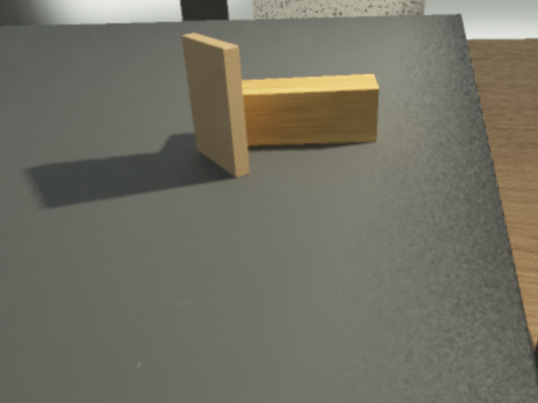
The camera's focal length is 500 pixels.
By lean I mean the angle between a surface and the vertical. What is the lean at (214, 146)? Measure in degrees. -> 0°
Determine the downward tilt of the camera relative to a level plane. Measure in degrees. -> 29°
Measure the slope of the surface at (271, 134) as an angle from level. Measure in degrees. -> 90°
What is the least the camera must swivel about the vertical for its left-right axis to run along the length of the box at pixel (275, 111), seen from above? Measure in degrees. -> 4°
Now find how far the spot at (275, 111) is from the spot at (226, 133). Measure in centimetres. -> 7.2 cm
